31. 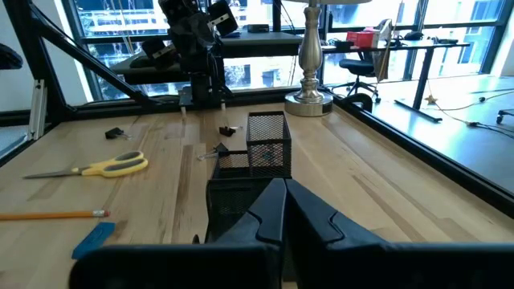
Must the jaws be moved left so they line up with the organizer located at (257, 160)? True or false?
True

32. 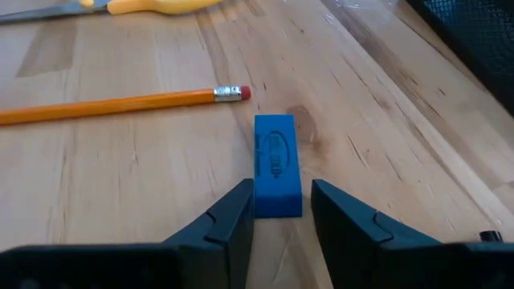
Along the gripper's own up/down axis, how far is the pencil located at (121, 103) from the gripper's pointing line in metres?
0.028 up

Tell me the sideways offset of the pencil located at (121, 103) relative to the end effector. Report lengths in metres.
0.085 left

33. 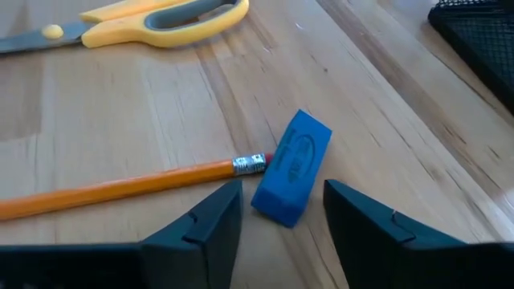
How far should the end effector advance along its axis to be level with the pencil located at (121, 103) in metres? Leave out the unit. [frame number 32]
0.040

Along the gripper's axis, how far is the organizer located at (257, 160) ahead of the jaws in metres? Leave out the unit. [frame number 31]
0.202

